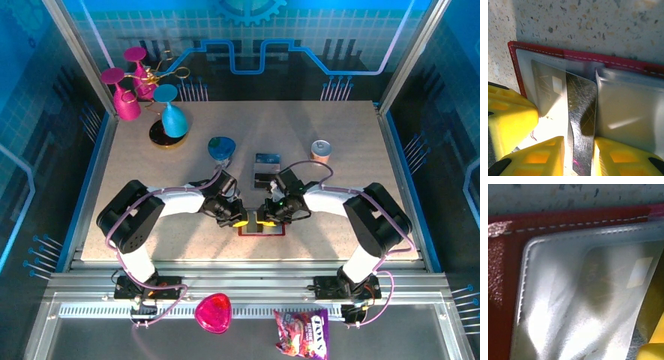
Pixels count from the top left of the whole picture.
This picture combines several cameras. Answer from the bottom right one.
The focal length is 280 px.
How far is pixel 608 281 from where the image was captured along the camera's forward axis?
8.9cm

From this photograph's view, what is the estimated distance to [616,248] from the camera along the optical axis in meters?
0.085

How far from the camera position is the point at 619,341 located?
4.50 inches

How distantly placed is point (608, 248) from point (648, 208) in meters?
0.020

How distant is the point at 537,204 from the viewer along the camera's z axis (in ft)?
0.211

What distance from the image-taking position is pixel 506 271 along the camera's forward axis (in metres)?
0.062

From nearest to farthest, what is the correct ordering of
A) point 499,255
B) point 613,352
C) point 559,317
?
point 499,255
point 559,317
point 613,352

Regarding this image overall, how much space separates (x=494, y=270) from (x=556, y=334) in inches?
1.34

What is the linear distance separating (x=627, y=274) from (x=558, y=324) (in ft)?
0.096

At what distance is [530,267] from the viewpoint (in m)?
0.066

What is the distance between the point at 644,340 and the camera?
12.9 cm

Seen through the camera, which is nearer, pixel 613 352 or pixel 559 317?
pixel 559 317

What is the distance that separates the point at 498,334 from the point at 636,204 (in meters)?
0.059

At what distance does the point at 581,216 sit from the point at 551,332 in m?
0.036

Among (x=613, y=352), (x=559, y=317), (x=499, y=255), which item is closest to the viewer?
(x=499, y=255)

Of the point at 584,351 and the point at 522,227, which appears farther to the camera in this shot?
the point at 584,351

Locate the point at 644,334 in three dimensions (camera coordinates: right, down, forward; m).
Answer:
(0.030, 0.028, 0.126)

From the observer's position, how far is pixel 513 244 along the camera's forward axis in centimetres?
6.1

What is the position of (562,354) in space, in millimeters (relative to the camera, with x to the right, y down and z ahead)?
(-5, 28, 93)

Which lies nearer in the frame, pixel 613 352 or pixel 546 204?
pixel 546 204

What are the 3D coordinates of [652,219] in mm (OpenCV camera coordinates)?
(25, -17, 93)

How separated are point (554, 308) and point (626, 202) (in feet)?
0.129

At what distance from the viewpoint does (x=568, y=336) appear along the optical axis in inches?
3.54
